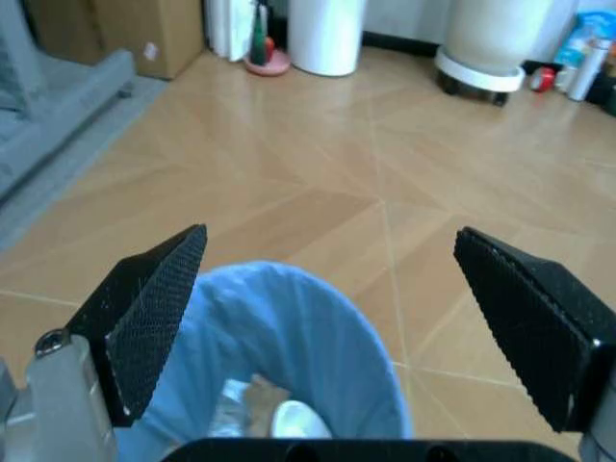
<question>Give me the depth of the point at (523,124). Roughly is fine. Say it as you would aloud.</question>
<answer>One hundred thirty-five centimetres</answer>
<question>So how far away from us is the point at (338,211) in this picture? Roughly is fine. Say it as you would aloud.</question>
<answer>Eighty-three centimetres</answer>
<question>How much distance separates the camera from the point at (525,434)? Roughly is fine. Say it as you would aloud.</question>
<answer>Fifty-one centimetres</answer>
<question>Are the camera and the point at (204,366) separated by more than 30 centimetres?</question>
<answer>Yep</answer>
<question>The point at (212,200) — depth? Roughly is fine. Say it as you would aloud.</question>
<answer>Eighty centimetres</answer>
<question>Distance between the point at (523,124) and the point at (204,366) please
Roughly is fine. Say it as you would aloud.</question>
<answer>One hundred fifty-two centimetres</answer>
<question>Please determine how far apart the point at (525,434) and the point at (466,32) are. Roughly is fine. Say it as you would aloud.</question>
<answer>One hundred twenty-nine centimetres</answer>
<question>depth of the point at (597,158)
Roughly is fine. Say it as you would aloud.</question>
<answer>One hundred twenty-one centimetres</answer>
